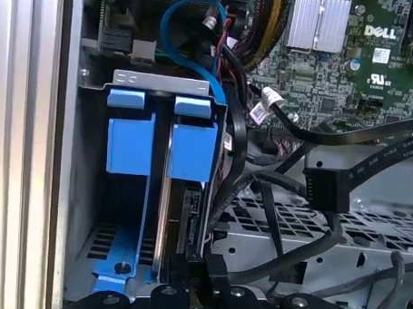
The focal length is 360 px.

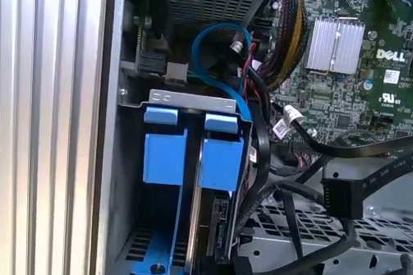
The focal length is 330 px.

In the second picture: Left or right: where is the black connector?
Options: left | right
right
